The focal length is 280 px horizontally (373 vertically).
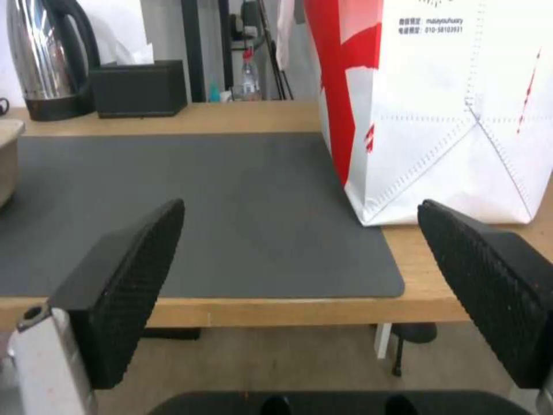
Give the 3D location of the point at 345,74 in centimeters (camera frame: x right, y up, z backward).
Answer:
(7.4, 10.2, -29.1)

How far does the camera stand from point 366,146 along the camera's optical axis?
285 mm

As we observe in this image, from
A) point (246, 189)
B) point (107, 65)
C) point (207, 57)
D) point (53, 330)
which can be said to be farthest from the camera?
point (207, 57)

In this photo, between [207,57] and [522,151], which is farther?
[207,57]

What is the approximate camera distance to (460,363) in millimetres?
1209

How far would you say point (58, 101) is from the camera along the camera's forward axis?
0.704 m

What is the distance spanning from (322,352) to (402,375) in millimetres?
337

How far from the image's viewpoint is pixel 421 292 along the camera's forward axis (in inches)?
9.17

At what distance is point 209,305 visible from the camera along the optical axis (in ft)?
0.748

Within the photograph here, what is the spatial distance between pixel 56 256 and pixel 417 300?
346 millimetres

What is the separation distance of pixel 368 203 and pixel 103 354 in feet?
0.889

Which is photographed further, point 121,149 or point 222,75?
point 222,75

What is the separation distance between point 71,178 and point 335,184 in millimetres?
409

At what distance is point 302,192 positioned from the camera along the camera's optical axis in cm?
38.2

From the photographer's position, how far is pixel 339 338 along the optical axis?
129.7 centimetres

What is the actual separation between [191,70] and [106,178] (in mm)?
615

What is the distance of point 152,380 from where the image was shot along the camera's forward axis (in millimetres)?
1127

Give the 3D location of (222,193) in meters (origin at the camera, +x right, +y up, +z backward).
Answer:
(-0.073, 0.011, -0.383)

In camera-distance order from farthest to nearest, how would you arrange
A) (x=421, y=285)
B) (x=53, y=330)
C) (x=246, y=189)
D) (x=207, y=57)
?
(x=207, y=57) → (x=246, y=189) → (x=421, y=285) → (x=53, y=330)

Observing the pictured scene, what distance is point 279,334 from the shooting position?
1298 mm

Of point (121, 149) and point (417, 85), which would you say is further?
point (121, 149)

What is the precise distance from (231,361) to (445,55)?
1.176 metres

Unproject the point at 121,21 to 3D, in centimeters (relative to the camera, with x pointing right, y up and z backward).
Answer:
(-42.9, 38.4, -77.7)
